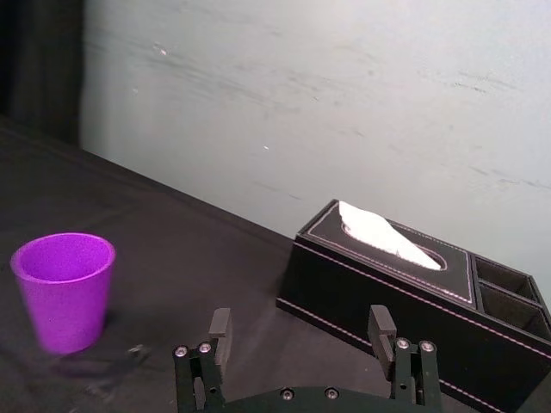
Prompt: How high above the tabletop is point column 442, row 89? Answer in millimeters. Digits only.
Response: 247

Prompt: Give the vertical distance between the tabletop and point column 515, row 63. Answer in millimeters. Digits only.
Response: 309

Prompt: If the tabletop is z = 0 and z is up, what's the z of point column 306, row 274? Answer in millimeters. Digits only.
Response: 56

